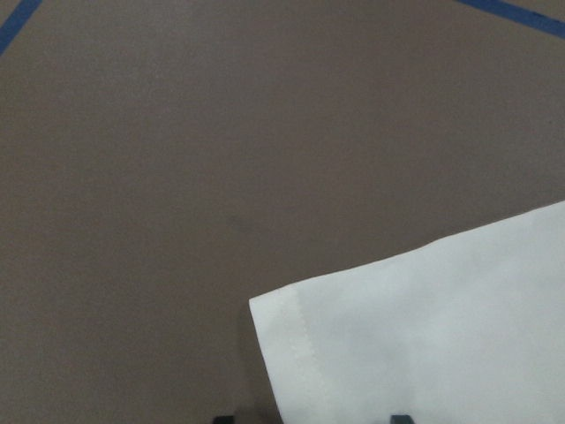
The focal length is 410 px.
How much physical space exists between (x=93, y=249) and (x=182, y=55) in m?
0.101

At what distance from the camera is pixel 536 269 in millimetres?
167

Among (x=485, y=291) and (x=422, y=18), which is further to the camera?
(x=422, y=18)

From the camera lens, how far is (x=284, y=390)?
6.10 inches

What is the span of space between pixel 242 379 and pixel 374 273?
2.63 inches

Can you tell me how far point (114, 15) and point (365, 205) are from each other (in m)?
0.157

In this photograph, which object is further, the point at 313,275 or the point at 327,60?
the point at 327,60

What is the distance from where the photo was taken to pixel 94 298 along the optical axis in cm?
16.7

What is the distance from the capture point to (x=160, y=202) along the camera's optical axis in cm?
17.8

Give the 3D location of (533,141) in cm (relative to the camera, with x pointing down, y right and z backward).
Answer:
(-3.3, 11.4, -18.6)

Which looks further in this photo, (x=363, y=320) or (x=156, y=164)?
(x=156, y=164)

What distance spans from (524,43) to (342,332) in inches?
6.56

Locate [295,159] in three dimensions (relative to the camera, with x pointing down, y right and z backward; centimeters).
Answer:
(-2.5, 0.6, -18.4)

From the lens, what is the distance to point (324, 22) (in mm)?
205

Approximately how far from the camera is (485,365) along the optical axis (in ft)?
0.513

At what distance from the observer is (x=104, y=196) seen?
0.589ft

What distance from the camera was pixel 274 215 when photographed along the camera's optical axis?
0.176 m
